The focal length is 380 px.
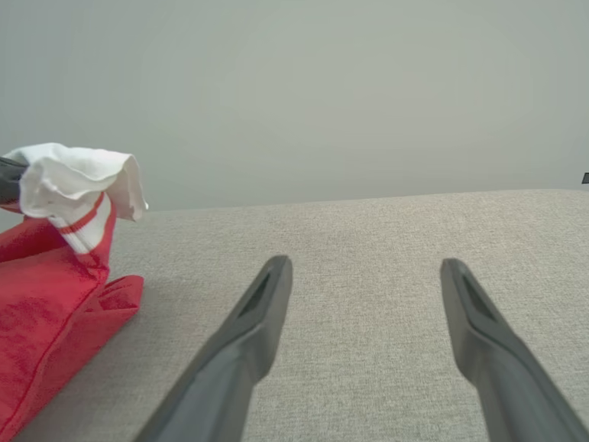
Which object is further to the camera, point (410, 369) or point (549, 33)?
point (549, 33)

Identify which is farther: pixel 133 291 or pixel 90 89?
pixel 90 89

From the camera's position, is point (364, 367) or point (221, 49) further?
point (221, 49)

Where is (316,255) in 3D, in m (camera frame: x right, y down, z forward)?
(0.019, 0.030, 0.318)

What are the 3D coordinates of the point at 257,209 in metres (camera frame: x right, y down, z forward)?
(-0.040, -0.012, 0.428)

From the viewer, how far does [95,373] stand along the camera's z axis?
0.789 ft

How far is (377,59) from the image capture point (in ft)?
1.687

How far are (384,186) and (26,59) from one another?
22.18 inches

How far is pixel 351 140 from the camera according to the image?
1.904 feet

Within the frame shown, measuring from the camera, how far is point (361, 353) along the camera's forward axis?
0.725 ft

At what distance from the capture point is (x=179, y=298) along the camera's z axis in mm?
291

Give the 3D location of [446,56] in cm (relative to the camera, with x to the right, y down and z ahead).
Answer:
(20.8, -22.8, 49.6)

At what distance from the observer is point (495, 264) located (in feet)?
0.909

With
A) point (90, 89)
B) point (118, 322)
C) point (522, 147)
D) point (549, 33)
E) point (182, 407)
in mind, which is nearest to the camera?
point (182, 407)

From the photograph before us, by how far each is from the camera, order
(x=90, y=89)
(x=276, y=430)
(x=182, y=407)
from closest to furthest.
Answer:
(x=182, y=407) < (x=276, y=430) < (x=90, y=89)

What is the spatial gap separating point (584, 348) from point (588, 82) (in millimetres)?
463

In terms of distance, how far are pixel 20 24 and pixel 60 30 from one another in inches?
2.28

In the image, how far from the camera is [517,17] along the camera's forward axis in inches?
17.97

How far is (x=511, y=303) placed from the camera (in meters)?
0.239

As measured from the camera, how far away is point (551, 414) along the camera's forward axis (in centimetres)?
5.5

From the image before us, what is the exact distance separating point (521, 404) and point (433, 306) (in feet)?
0.648

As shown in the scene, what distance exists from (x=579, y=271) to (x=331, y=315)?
19.5cm

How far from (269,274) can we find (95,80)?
0.614 meters
